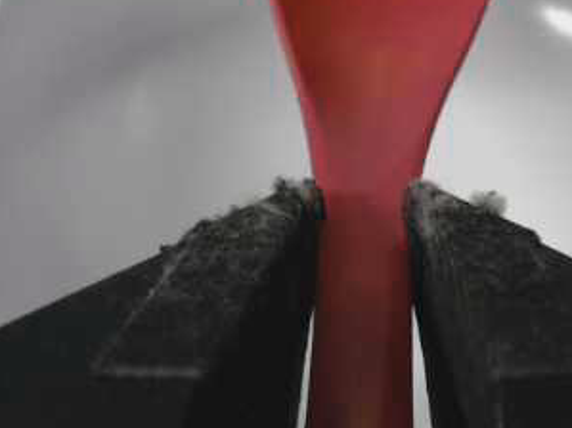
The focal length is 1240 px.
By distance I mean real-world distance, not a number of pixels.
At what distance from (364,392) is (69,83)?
0.327 ft

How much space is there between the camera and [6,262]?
0.724 feet

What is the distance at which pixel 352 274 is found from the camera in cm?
16.1

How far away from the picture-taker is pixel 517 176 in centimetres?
24.8

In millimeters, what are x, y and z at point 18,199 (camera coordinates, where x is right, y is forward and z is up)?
(-47, 223, 3)

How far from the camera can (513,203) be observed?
0.815ft

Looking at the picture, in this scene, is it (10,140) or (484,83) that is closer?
(10,140)

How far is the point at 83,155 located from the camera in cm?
23.5

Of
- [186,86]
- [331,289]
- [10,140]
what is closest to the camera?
[331,289]

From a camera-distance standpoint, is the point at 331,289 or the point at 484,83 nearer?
the point at 331,289

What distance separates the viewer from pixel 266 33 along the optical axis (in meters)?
0.251

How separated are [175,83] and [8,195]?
0.044m

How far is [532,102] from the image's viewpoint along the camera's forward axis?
24.8cm

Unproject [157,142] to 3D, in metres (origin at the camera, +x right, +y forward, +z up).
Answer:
(-0.025, 0.248, 0.014)

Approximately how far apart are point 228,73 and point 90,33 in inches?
1.37

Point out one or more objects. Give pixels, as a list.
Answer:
- pink-red spoon [374, 81]

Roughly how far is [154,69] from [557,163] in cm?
8.2

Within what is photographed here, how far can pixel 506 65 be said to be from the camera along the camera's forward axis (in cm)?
25.0
